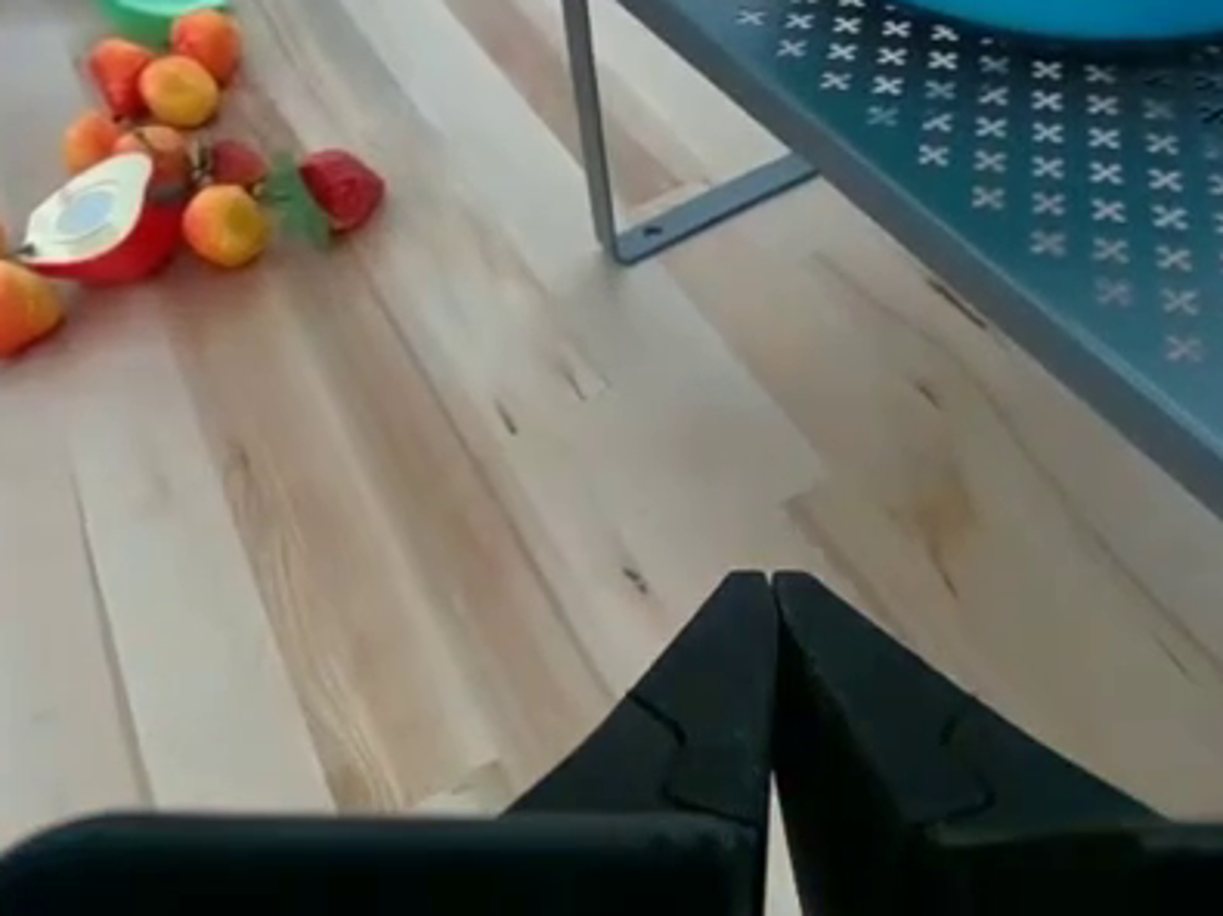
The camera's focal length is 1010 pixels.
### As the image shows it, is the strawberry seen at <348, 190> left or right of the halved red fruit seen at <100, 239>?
right

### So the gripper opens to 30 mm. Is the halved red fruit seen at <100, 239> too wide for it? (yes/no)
yes

